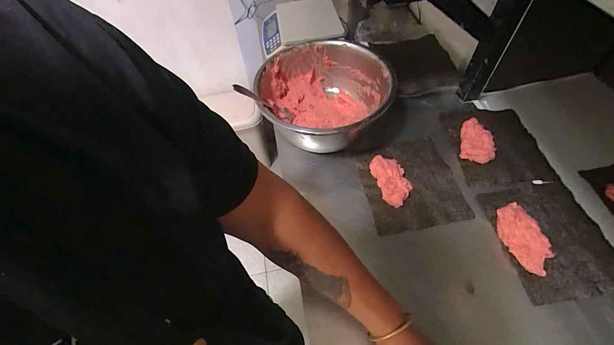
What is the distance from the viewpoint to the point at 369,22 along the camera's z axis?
86.9 cm

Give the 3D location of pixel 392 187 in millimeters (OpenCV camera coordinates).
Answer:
(166, 29, 556)

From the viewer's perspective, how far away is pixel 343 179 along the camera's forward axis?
60.7 cm

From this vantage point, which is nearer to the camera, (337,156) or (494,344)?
(494,344)

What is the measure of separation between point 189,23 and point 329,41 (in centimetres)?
74.4

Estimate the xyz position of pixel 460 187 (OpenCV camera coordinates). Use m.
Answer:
(0.308, 0.030, 0.575)

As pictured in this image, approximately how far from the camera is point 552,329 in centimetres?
42.8

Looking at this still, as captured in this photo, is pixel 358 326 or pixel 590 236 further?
pixel 590 236

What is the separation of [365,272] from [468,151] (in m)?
0.368

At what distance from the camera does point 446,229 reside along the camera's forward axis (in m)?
0.524

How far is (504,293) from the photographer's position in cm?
45.8

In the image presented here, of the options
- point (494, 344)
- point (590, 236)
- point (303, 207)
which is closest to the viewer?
point (303, 207)

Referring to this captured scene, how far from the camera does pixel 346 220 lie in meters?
0.552

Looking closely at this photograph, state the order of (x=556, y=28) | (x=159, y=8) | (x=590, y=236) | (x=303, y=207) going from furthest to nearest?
(x=159, y=8), (x=556, y=28), (x=590, y=236), (x=303, y=207)

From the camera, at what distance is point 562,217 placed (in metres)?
0.519

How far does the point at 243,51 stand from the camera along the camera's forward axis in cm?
124.7

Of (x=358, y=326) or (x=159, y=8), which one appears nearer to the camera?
(x=358, y=326)

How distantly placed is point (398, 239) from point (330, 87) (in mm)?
422

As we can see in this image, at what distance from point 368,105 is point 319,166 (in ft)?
0.671

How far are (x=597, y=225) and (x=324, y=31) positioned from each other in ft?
2.838

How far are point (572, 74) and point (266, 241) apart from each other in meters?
0.881

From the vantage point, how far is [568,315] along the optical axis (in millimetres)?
435

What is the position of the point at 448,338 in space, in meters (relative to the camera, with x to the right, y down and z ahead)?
(0.216, 0.253, 0.435)
